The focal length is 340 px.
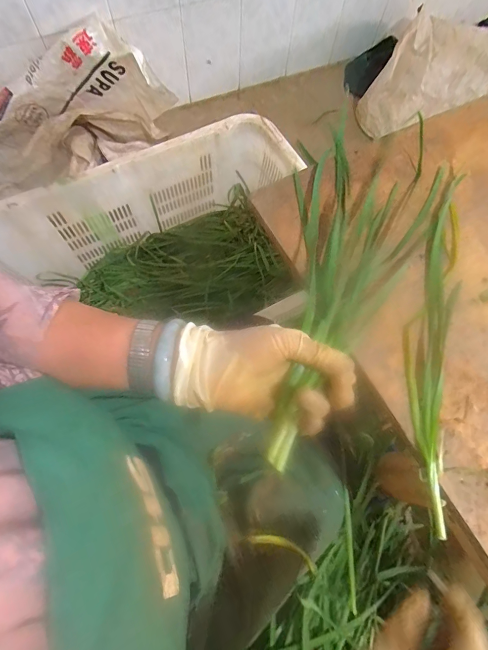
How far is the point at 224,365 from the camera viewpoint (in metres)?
0.261

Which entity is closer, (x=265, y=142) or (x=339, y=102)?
(x=265, y=142)

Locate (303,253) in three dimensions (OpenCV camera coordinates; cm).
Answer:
(6.4, -7.8, 36.7)

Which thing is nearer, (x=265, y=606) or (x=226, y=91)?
(x=265, y=606)

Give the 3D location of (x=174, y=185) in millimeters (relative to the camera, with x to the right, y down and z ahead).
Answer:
(-172, -347, 847)

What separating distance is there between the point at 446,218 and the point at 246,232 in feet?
2.070

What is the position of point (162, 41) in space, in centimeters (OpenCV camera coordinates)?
(-25.3, -88.2, 105.8)

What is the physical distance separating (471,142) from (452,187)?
8.8cm

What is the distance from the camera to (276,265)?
0.861 meters

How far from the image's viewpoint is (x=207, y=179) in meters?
0.883

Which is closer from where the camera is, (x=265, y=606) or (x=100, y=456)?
(x=100, y=456)

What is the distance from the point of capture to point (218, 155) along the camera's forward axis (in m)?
0.828

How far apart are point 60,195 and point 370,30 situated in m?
1.428

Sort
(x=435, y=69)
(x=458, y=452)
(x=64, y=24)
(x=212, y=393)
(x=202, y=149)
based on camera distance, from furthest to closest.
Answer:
(x=435, y=69) → (x=64, y=24) → (x=202, y=149) → (x=458, y=452) → (x=212, y=393)

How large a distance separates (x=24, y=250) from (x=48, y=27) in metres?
0.697

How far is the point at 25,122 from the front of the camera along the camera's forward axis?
1.058 meters

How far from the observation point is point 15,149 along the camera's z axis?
1137mm

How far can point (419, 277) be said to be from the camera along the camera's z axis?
360mm

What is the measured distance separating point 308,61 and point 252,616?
65.29 inches

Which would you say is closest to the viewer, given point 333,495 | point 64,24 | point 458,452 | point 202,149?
point 458,452

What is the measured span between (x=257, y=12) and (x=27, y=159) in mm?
876

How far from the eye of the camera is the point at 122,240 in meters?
0.910

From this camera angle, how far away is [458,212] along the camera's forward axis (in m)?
0.389
